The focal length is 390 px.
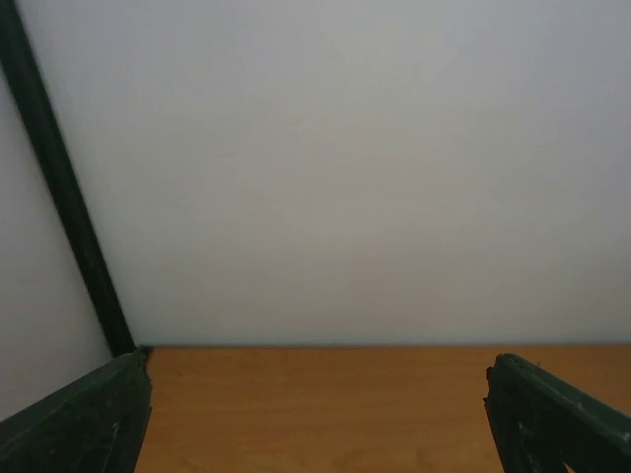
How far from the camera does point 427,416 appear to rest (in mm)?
556

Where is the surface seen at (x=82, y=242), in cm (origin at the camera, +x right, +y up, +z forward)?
(-33.7, -0.8, 56.1)

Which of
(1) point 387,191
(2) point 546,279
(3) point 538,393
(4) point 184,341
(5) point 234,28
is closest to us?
(3) point 538,393

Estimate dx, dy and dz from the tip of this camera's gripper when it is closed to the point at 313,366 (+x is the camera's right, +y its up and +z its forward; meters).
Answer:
(0.000, -0.178, 0.544)

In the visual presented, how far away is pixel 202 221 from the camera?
0.557m

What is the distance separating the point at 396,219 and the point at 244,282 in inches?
10.06

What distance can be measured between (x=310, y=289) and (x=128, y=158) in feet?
1.064

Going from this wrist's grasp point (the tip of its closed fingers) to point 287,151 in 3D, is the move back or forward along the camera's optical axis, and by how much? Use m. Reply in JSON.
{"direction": "forward", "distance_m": 0.409}

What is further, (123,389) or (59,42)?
(59,42)

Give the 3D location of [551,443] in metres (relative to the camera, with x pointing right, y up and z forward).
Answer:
(0.044, -0.038, 0.070)

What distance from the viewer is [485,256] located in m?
0.589

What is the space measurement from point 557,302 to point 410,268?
265mm

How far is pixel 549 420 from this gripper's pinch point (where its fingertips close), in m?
0.049

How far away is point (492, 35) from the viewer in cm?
43.7

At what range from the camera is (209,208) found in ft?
1.794

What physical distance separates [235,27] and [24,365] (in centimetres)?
48.5

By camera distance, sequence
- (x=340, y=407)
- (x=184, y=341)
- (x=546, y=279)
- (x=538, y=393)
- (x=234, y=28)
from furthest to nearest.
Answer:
1. (x=184, y=341)
2. (x=546, y=279)
3. (x=340, y=407)
4. (x=234, y=28)
5. (x=538, y=393)

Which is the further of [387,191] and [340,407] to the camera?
[340,407]

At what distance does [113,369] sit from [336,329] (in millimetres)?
600

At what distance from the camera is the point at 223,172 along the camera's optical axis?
52.0 centimetres

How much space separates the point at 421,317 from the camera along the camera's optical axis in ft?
2.131

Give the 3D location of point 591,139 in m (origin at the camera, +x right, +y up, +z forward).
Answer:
(0.364, 0.128, 0.498)

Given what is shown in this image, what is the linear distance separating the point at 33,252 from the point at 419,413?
574mm

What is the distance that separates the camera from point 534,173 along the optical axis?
0.522m

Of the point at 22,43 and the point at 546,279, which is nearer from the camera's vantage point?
the point at 22,43

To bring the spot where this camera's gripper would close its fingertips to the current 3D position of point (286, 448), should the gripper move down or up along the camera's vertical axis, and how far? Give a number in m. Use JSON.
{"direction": "down", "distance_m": 0.249}

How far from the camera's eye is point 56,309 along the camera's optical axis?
21.23 inches
